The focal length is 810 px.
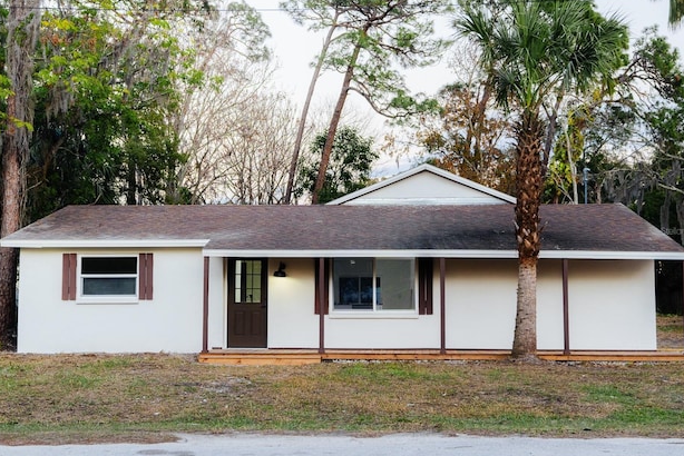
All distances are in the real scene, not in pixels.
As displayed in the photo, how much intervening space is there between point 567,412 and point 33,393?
24.7ft

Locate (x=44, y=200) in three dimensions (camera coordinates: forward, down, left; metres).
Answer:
(20.81, -0.70, 7.63)

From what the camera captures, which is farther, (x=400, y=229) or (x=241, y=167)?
(x=241, y=167)

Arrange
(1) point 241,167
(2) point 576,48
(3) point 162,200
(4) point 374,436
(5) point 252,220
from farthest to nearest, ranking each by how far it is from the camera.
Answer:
(1) point 241,167 > (3) point 162,200 > (5) point 252,220 > (2) point 576,48 > (4) point 374,436

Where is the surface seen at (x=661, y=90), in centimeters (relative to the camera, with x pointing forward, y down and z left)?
(3125, -531, -1231)

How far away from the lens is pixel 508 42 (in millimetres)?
14573

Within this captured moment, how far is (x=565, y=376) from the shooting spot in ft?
43.9

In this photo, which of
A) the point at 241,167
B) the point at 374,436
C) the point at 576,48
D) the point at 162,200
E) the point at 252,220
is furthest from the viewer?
the point at 241,167

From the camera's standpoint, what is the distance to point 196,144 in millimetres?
30322

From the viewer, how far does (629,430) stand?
9170 millimetres

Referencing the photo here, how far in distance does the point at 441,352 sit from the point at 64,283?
304 inches

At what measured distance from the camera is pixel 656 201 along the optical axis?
3250 cm

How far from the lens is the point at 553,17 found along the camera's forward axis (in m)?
14.3

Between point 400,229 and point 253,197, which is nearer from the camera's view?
point 400,229

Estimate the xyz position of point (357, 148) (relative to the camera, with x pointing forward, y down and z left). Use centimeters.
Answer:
(3160, -310, -59)

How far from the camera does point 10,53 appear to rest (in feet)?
58.0

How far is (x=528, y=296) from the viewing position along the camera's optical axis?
48.9ft

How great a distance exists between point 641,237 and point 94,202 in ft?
46.6

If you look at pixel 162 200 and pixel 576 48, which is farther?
pixel 162 200

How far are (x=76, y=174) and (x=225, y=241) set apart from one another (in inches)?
296

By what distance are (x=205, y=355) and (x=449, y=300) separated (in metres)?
5.01

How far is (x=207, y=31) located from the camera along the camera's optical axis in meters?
30.3

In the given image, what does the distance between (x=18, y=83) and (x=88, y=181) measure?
4636 mm
